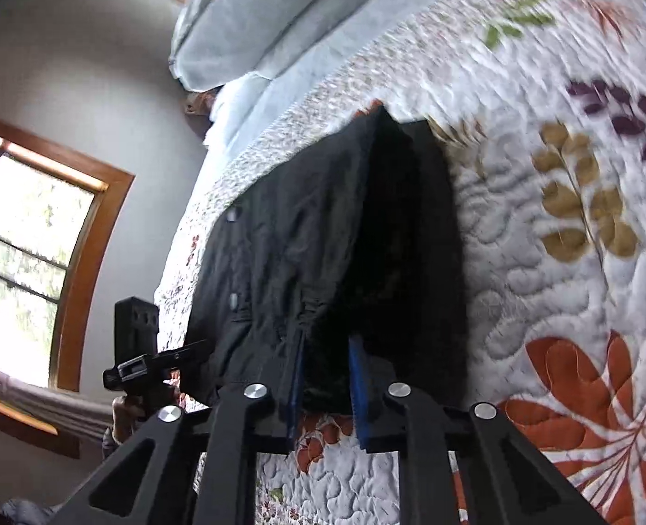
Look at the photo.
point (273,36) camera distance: 63.4 cm
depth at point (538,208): 12.4 cm
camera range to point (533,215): 12.6 cm
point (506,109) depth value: 15.5 cm
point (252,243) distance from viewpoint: 25.0 cm
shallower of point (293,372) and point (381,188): point (293,372)
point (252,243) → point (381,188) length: 13.8 cm
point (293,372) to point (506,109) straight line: 22.0 cm
